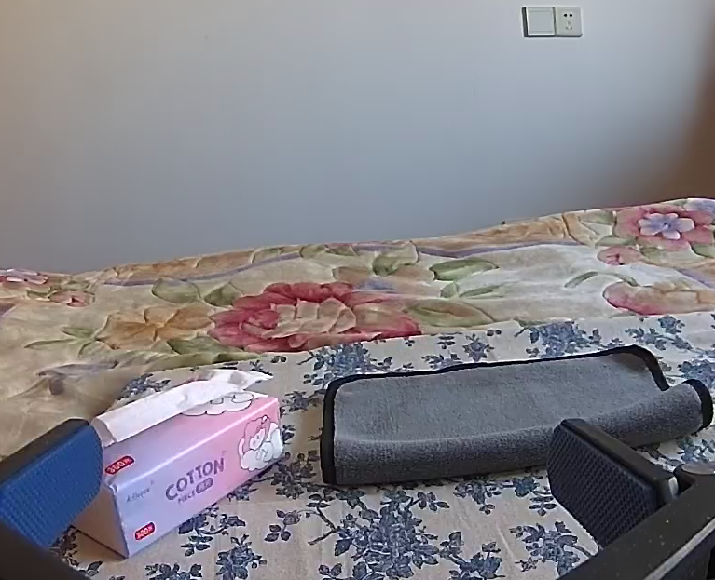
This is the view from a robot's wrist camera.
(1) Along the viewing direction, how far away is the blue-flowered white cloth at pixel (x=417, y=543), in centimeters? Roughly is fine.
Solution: 40 cm or so.
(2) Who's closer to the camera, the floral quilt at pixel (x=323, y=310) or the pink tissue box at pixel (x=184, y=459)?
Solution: That's the pink tissue box.
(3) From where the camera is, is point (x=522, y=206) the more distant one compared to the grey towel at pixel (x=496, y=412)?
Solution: yes
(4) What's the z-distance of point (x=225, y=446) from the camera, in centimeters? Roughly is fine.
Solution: 45 cm, roughly.
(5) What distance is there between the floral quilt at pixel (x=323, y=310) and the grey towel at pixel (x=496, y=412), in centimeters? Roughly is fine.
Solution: 40 cm or so.
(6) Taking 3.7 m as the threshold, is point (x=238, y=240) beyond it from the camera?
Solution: no
